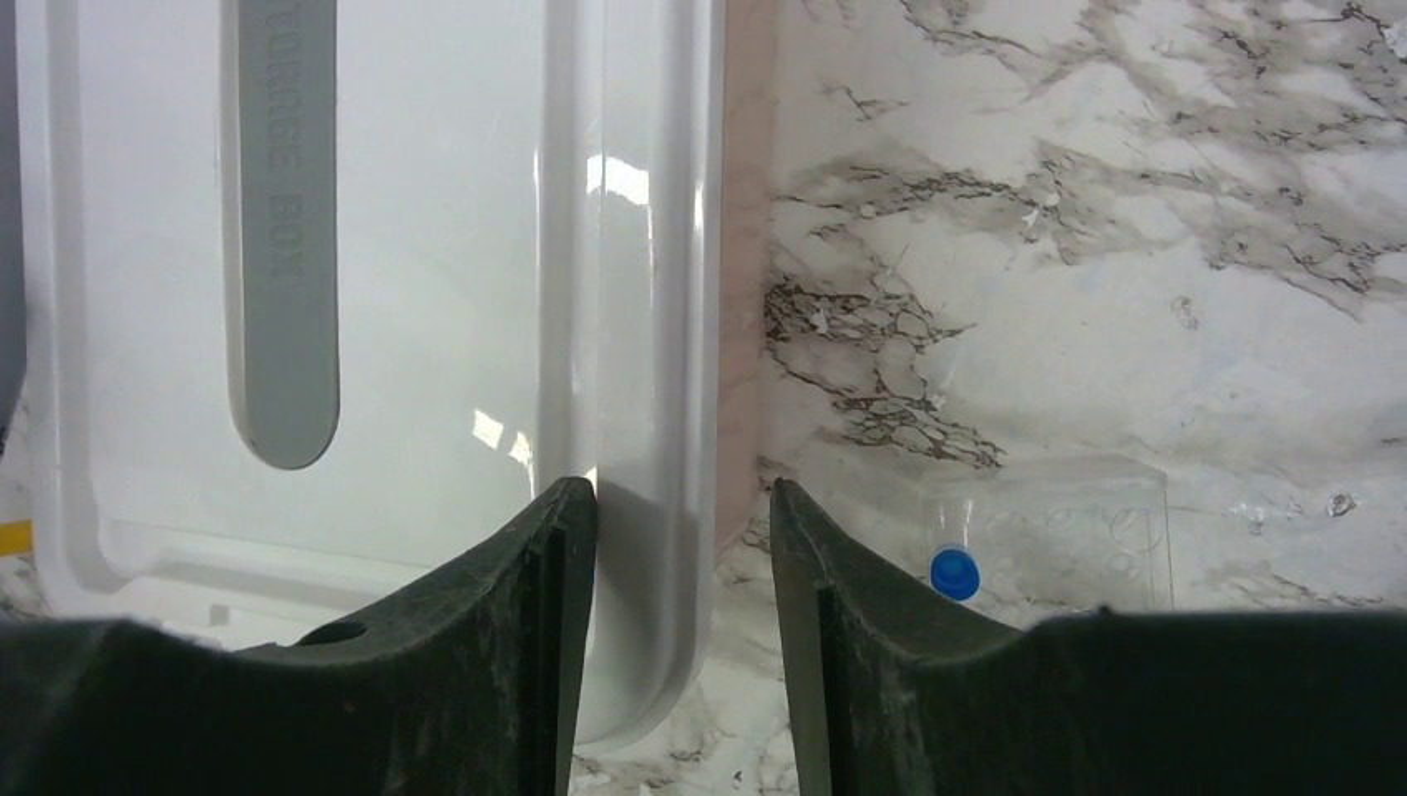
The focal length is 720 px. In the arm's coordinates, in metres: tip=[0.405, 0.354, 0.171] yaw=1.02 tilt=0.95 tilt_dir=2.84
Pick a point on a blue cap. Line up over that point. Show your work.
Blue cap: pixel (954, 576)
Going straight down, the gripper lands at: (681, 493)
Gap right in the picture ~ 0.054 m
Gap up in the picture ~ -0.027 m
Picture right, in the arm's axes = (cos(yaw), sin(yaw)) = (cos(1.02), sin(1.02)) = (0.523, 0.852)
Picture up, in the arm's axes = (-sin(yaw), cos(yaw)) = (-0.852, 0.523)
Move = gap right * picture right + gap up * picture up = 0.054 * (0.523, 0.852) + (-0.027) * (-0.852, 0.523) = (0.051, 0.032) m
New position = tip + move = (0.405, 0.354) + (0.051, 0.032) = (0.456, 0.386) m
Length of the move = sqrt(0.051**2 + 0.032**2) = 0.060 m
Lined up to begin with (within 0.02 m)? 0.060 >= 0.02, so no
